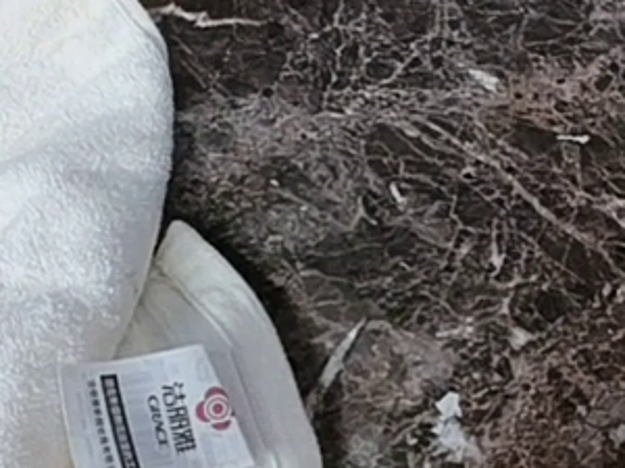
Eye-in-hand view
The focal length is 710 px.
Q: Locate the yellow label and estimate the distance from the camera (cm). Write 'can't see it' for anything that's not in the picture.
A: can't see it
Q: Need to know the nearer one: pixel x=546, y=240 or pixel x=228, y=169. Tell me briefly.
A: Closer: pixel x=546, y=240
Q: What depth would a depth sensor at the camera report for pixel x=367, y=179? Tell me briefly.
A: Maybe 19.4 cm.
